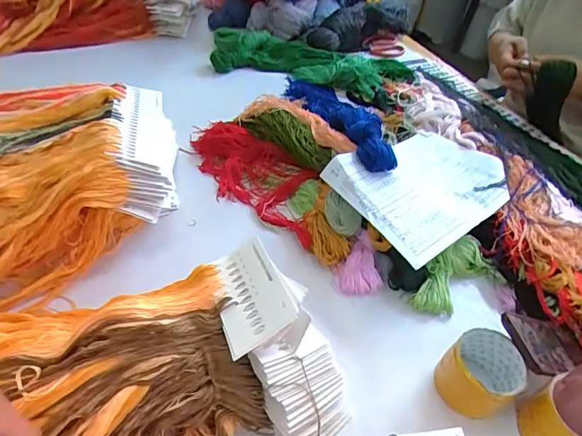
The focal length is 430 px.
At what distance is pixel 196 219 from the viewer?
2.321 feet

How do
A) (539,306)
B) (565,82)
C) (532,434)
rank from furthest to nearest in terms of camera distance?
1. (565,82)
2. (539,306)
3. (532,434)

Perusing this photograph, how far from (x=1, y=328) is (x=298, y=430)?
0.353 m

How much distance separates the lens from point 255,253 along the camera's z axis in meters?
0.496

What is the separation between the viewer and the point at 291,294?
437mm

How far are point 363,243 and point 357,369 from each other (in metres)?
0.191

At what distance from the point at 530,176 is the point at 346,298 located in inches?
15.22

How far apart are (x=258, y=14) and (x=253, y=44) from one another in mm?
91

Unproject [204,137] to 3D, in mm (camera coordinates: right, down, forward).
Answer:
(-165, -153, 817)

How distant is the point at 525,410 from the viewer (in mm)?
499

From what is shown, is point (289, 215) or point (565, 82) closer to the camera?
point (289, 215)

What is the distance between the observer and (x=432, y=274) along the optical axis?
0.632 metres

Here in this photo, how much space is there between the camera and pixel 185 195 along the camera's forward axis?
0.748m

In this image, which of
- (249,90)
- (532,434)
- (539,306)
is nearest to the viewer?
(532,434)

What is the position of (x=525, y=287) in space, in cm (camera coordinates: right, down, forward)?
(34.1, 10.0, 62.4)

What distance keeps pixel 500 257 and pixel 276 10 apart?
2.473 feet

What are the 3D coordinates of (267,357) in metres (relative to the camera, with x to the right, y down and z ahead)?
(-0.023, 0.141, 0.437)

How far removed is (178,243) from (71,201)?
0.168 meters

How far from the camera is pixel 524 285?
2.052 ft

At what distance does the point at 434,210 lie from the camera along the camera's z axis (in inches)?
24.46

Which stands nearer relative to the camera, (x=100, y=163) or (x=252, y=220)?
(x=100, y=163)

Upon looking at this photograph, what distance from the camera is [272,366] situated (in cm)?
43.3

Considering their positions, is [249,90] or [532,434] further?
[249,90]
